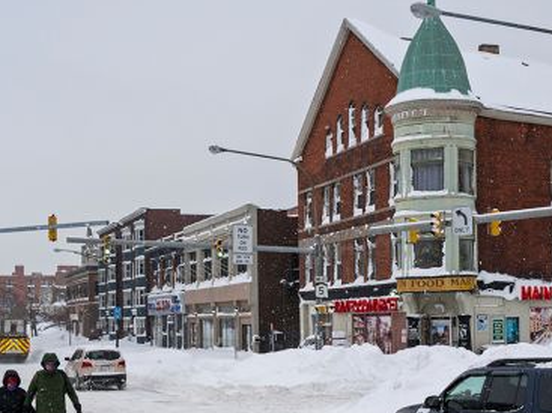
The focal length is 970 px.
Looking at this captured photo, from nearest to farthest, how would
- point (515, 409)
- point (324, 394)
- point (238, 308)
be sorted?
point (515, 409) → point (324, 394) → point (238, 308)

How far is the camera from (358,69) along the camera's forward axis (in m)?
51.9

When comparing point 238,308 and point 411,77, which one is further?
point 238,308

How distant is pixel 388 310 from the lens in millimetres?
47287

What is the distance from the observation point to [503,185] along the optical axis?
4664cm

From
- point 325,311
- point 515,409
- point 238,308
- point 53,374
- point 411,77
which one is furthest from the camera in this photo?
point 238,308

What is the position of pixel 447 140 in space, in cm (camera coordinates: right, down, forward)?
(777, -299, 4451)

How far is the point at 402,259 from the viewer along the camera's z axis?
45.7 meters

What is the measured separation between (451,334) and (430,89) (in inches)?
441

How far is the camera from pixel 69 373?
118 feet

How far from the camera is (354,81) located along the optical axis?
52243mm

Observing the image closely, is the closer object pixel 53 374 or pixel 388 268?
pixel 53 374

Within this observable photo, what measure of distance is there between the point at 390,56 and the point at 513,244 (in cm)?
1121

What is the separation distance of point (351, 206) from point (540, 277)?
1049 centimetres

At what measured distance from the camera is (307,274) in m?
57.0

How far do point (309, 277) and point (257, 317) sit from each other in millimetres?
6246

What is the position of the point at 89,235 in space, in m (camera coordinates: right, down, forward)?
(-9.17, 1.40, 47.21)

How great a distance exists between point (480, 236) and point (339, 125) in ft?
38.6

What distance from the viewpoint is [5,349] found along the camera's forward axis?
68659mm

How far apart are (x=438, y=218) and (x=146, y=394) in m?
11.4

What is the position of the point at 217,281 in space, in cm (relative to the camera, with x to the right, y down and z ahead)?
(-418, 536, 6868)

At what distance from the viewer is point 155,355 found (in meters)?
52.9
